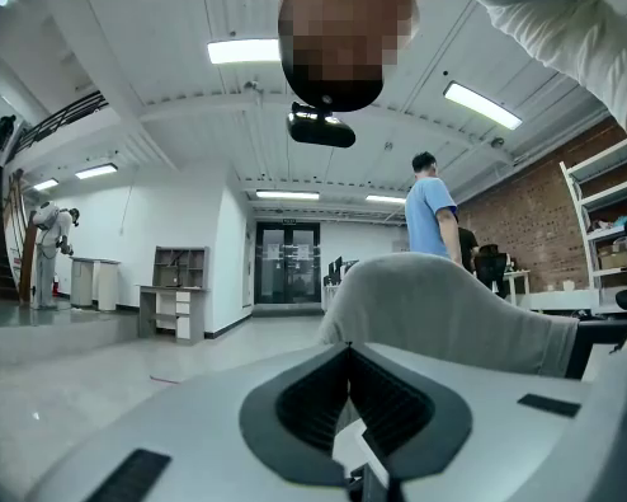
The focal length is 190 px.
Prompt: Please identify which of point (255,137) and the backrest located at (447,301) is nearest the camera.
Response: backrest located at (447,301)

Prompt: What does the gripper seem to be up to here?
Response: Possibly working near a grey fabric-covered seat, though the exact task isn't clear.

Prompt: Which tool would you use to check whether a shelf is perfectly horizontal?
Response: A spirit level

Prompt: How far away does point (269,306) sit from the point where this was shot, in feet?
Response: 14.5

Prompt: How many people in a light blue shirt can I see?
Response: There is one person in a light blue shirt.

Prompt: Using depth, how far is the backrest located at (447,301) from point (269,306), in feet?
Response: 14.7

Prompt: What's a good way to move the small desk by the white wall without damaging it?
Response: Empty it first, then have two people lift it by its sturdy frame rather than by the upper shelves.

